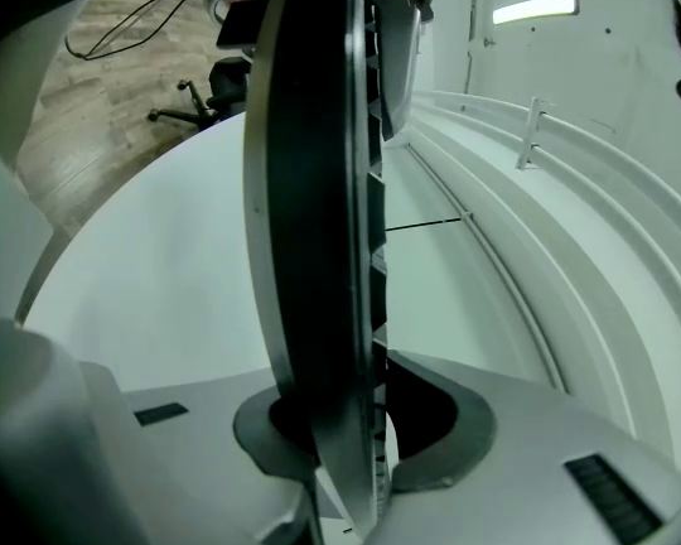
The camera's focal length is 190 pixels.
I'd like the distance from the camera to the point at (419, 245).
46.0 inches.
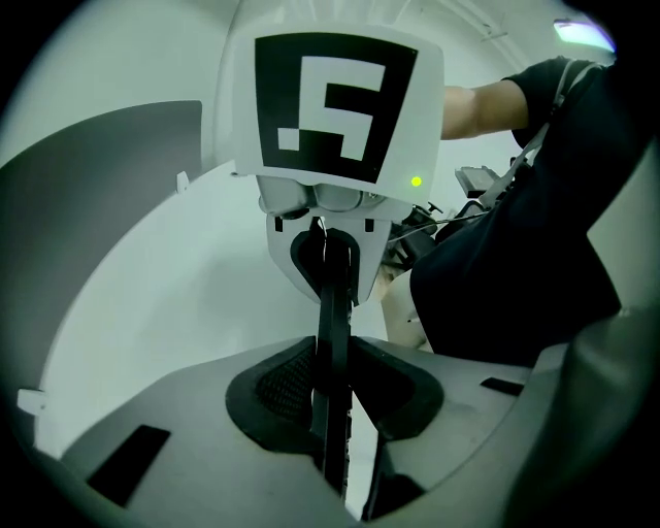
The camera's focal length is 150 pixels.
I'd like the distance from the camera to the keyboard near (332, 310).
3.8 inches.
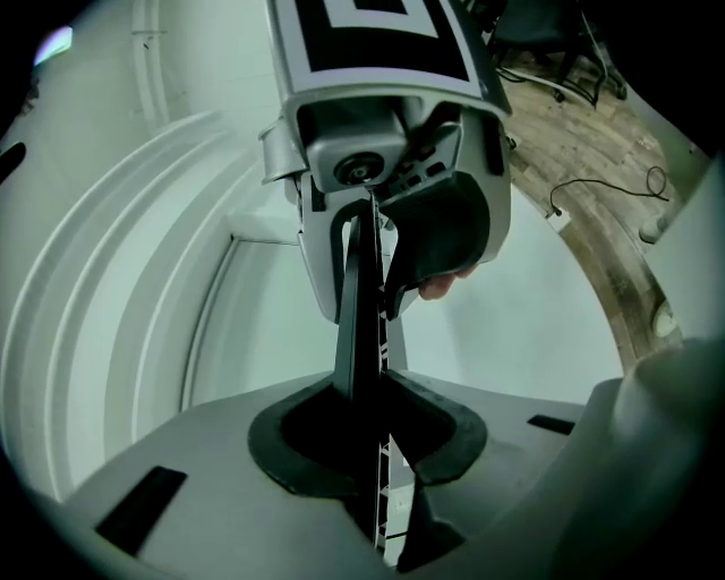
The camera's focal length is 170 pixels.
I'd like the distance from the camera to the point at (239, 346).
31.0 inches.
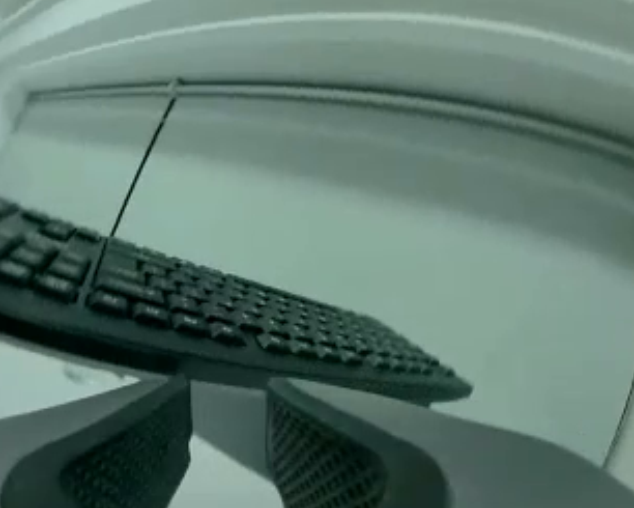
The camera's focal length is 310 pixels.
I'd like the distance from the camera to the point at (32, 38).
52.4 inches.
